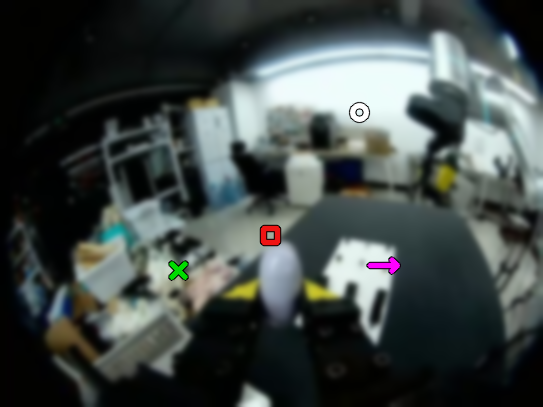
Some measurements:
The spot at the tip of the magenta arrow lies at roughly 37.0 centimetres from the camera.
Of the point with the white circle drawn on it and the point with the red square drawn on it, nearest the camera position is the point with the red square drawn on it.
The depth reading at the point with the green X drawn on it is 75.6 centimetres.
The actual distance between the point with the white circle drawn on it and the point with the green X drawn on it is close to 321.1 centimetres.
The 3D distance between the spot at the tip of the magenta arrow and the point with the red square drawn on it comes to 175.0 centimetres.
